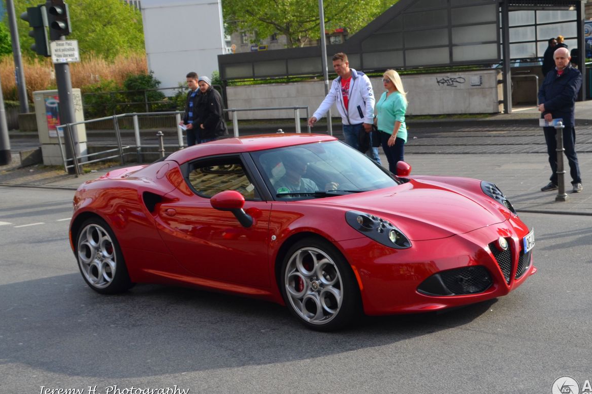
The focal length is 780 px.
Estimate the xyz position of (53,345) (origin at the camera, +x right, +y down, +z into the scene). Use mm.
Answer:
(-1662, 1019, 5387)

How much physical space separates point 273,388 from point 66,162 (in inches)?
564

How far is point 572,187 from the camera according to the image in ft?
33.2

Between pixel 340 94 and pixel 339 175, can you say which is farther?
pixel 340 94

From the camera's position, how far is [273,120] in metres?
24.9

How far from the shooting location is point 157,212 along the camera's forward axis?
621cm

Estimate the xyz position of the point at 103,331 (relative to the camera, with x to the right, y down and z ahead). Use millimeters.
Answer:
(-1393, 970, 5670)

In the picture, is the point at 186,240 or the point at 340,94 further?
the point at 340,94

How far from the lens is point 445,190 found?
19.5 feet

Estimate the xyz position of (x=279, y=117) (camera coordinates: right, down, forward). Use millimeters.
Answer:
(-529, -2500, 24644)

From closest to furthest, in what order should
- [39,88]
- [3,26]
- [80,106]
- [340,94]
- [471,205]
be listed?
[471,205]
[340,94]
[80,106]
[39,88]
[3,26]

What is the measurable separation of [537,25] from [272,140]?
19378 mm

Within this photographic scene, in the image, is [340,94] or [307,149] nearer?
[307,149]

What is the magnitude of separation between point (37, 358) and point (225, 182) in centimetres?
184

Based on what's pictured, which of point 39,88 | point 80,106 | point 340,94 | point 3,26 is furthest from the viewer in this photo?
point 3,26

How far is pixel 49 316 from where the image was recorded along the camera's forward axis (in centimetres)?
617

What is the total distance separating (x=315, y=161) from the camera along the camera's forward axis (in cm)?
597

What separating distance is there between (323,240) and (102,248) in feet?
8.07

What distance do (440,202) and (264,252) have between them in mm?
1290

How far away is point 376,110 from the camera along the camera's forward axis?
10.2 m

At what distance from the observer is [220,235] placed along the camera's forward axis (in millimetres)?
5681

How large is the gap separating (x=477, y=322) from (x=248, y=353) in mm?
1517

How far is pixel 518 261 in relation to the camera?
5.28 m
